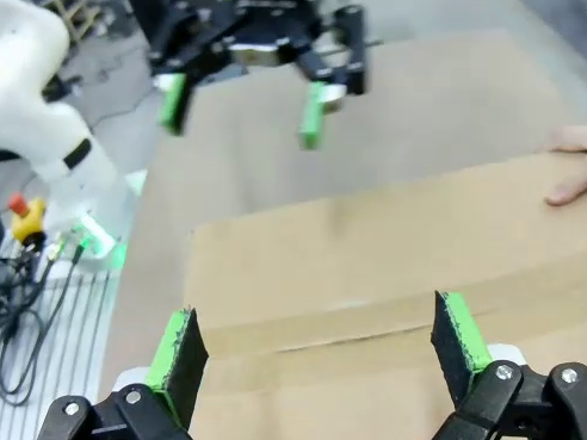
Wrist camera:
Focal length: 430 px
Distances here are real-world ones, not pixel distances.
Next, the distance between pixel (480,74) and pixel (494,259). 16.1 inches
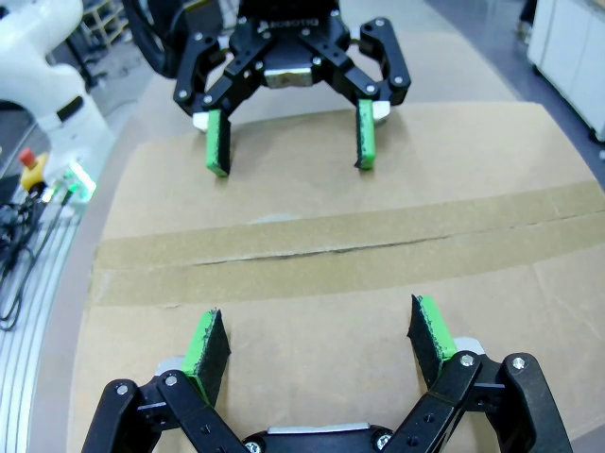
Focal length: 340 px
Next, the distance between pixel (419,384) and pixel (394,292). 1.8 inches
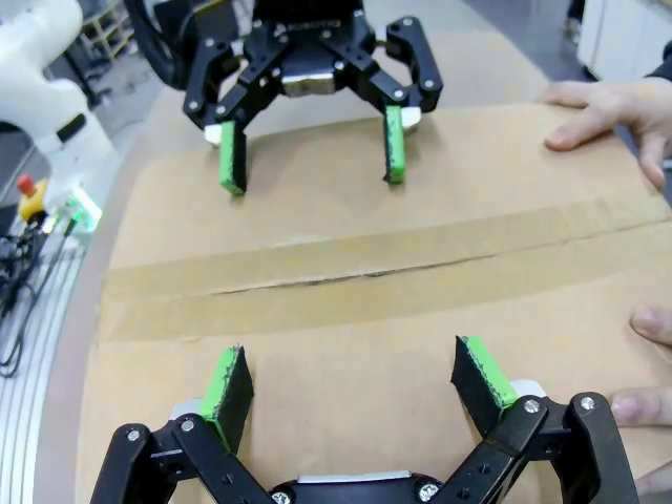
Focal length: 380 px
Next, the distance between pixel (373,449) and pixel (172,444). 3.0 inches
